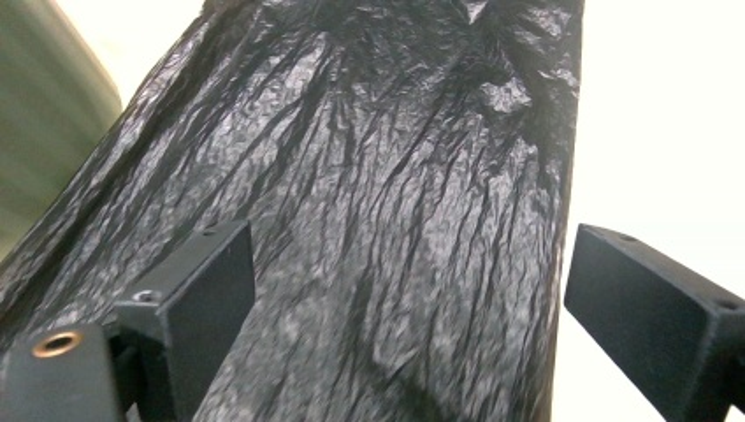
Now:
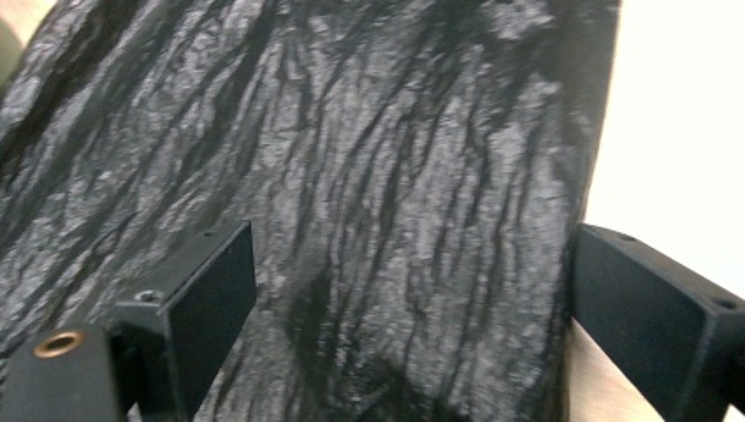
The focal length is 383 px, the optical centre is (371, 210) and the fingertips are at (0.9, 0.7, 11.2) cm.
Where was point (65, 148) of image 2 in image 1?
[157, 172]
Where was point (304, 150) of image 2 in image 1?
[350, 181]
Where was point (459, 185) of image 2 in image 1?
[467, 212]
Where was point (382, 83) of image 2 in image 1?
[407, 135]
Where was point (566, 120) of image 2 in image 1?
[541, 171]
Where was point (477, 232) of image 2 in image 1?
[481, 245]
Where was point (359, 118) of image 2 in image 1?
[390, 160]
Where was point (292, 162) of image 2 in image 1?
[341, 189]
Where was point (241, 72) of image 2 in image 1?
[298, 121]
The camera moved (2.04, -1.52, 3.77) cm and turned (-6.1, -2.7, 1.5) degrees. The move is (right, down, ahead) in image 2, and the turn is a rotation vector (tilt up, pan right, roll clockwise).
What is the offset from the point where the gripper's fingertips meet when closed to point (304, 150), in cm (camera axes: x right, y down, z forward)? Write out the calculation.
Same point in image 1: (350, 181)
Lens distortion: small
Corrected for the turn = (350, 181) rotated by (6.1, 2.7, -1.5) degrees = (367, 140)
Parallax in x = 367 - 304 = 63 px
Pixels from centre = 367 - 371 = -4 px
Depth = (focal length * move right - pixels from centre * move ahead) / parallax = (383 * 2.04 - (-4) * 3.77) / 63 = (781.32 - (-15.08)) / 63 = 796.4 / 63 = 12.6 cm
Right of the camera = (x - centre x) * depth / focal length = (304 - 371) * 12.6 / 383 = -2.2 cm
Down from the camera = (y - centre y) * depth / focal length = (150 - 210) * 12.6 / 383 = -2.0 cm
Offset = (right, down, depth) - fingertips = (-2.2, -2.0, 12.6) - (0.9, 0.7, 11.2) = (-3.1, -2.7, 1.4) cm
Is that point where the fingertips would close? no
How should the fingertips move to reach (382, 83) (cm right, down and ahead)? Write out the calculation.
Same point in image 1: (407, 135)
Lens distortion: small
Corrected for the turn = (407, 135) rotated by (6.1, 2.7, -1.5) degrees = (424, 90)
Parallax in x = 424 - 382 = 42 px
Pixels from centre = 424 - 371 = 53 px
Depth = (focal length * move right - pixels from centre * move ahead) / parallax = (383 * 2.04 - 53 * 3.77) / 42 = (781.32 - 199.81) / 42 = 581.51 / 42 = 13.8 cm
Right of the camera = (x - centre x) * depth / focal length = (382 - 371) * 13.8 / 383 = 0.4 cm
Down from the camera = (y - centre y) * depth / focal length = (83 - 210) * 13.8 / 383 = -4.6 cm
Offset = (right, down, depth) - fingertips = (0.4, -4.6, 13.8) - (0.9, 0.7, 11.2) = (-0.5, -5.3, 2.6) cm
Is that point where the fingertips would close? no
